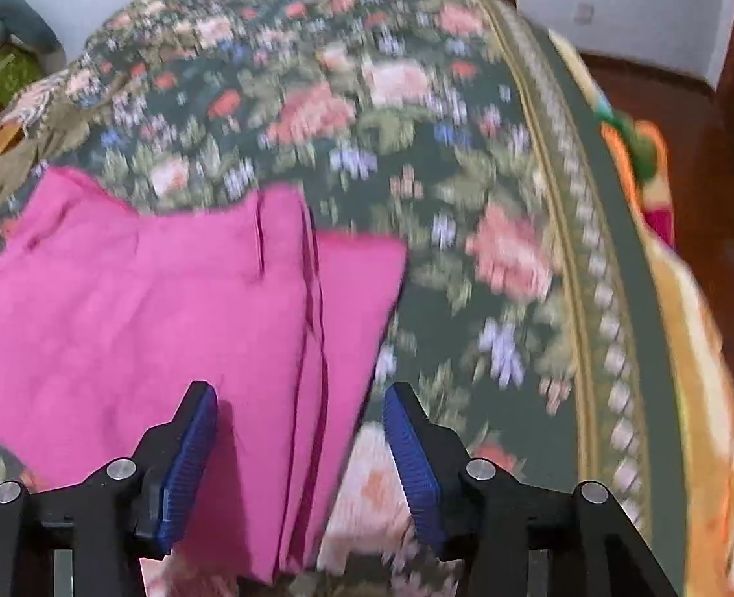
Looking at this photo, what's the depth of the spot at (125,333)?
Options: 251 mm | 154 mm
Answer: 154 mm
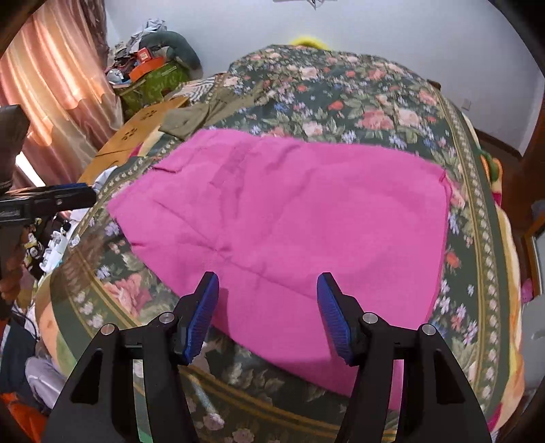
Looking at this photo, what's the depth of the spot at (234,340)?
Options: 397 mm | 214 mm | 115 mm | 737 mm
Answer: 115 mm
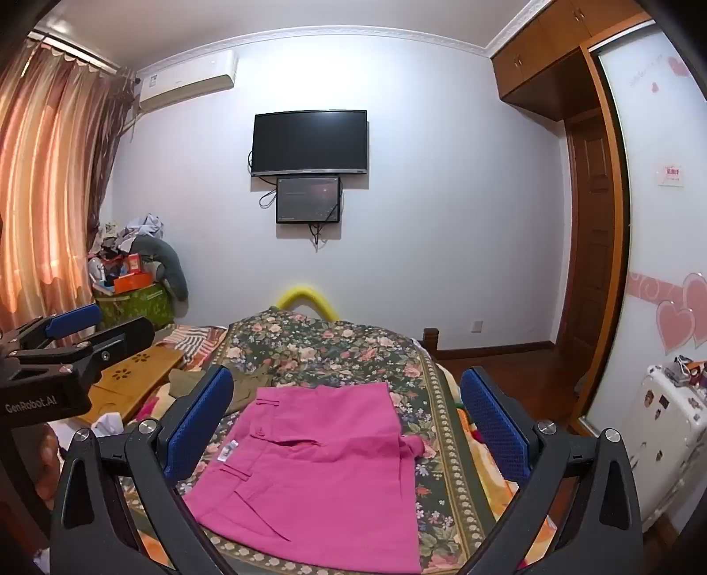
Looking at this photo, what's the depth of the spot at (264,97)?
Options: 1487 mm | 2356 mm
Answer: 1487 mm
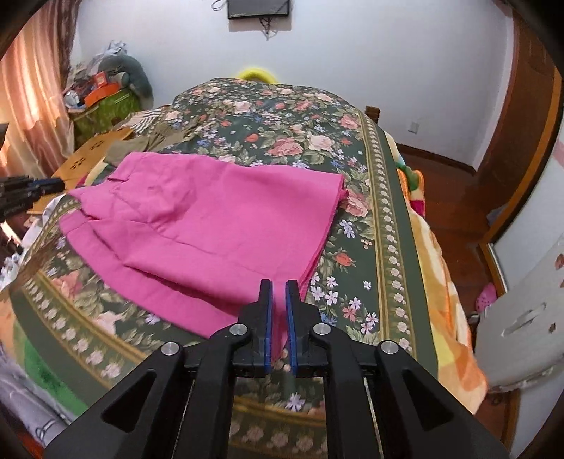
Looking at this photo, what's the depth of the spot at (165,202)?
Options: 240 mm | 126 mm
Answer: 240 mm
